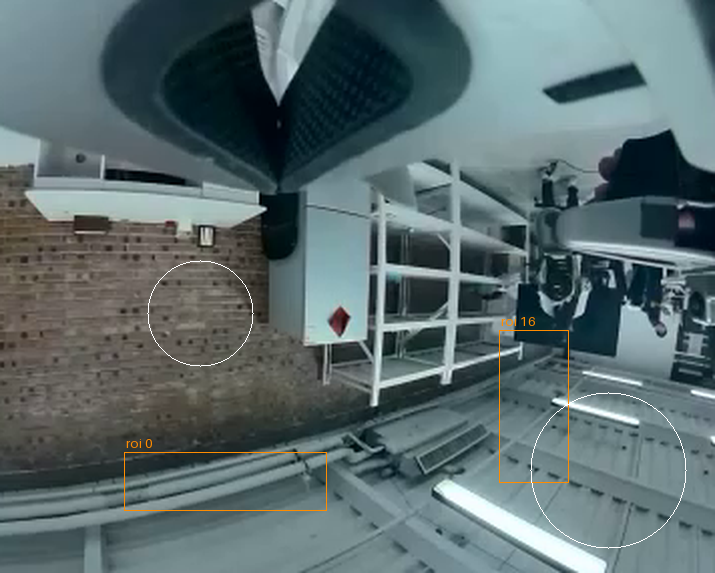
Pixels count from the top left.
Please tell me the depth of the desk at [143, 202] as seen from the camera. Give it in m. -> approx. 1.25 meters
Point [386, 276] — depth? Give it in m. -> approx. 2.28 meters
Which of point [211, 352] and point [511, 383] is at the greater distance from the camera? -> point [511, 383]
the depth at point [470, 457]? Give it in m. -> approx. 2.96 meters
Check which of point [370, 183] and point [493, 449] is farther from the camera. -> point [493, 449]
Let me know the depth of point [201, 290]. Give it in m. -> approx. 1.87 meters
